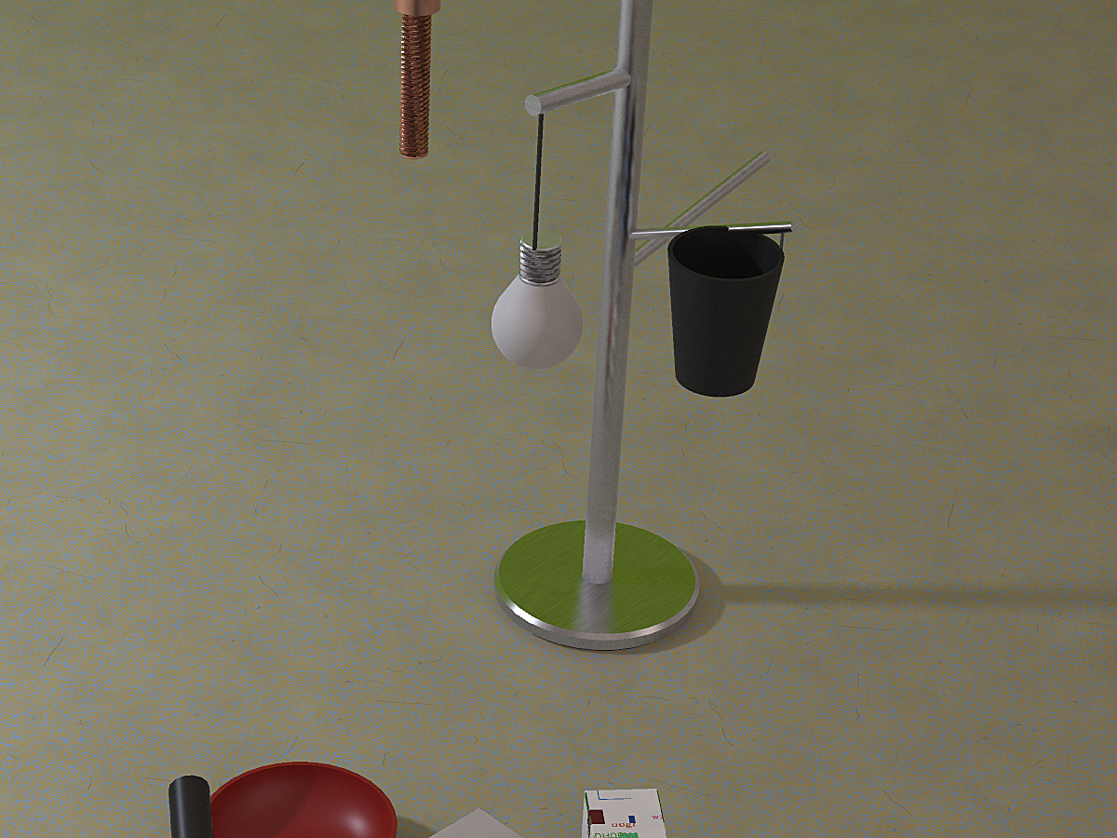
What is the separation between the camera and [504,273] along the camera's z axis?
2.26 meters

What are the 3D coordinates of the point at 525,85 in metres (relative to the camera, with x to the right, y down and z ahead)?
(-0.031, -0.313, 2.574)

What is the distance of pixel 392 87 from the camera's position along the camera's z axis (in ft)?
8.39

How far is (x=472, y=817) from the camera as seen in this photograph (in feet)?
5.34

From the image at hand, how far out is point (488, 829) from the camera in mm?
1621

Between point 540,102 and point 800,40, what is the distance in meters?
1.13

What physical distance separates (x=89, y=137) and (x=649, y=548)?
2.601 feet

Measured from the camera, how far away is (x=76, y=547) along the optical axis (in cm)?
189.6

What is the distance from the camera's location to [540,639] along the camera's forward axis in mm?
1832

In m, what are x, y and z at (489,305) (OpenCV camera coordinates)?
(-0.056, -0.091, 2.213)

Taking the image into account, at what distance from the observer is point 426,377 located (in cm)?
211.3

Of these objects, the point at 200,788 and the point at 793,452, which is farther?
the point at 793,452

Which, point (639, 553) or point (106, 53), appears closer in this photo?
point (639, 553)

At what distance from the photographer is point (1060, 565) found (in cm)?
193.6

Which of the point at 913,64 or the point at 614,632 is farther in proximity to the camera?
the point at 913,64

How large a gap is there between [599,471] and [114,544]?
13.74 inches

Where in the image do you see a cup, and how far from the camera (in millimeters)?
(720, 306), 1623 millimeters

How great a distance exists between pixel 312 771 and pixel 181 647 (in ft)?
0.61
